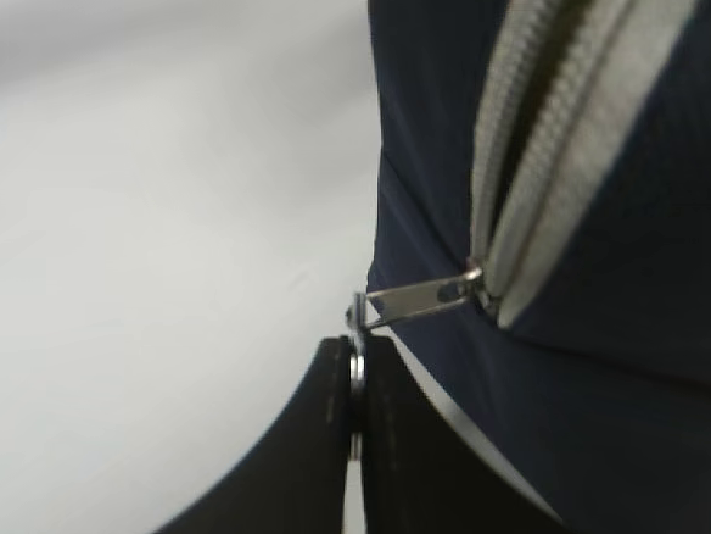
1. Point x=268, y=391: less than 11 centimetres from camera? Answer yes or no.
no
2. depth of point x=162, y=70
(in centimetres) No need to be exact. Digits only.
35
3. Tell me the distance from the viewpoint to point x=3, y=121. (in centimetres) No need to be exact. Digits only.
34
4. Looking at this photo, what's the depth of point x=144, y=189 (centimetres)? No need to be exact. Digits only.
29
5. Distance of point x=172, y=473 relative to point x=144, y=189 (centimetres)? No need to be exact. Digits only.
14
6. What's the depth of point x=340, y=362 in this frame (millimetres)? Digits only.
105
